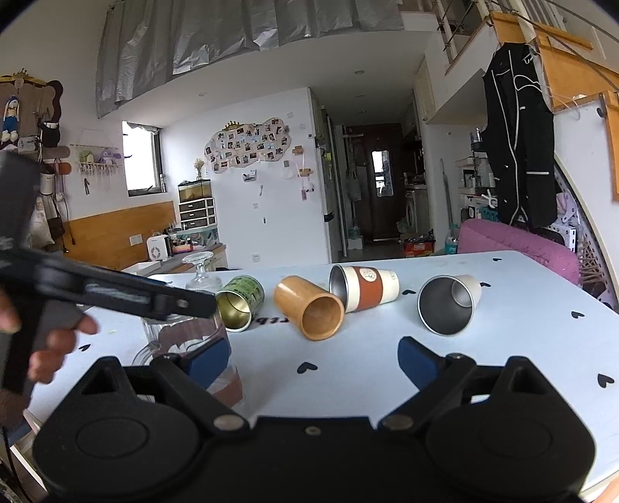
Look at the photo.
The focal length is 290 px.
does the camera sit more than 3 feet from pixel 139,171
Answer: Yep
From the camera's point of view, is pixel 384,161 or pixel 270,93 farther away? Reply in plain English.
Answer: Pixel 384,161 is deeper.
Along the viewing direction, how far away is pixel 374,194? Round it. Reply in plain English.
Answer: The camera is 14 feet from pixel 374,194.
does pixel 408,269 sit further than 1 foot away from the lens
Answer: Yep
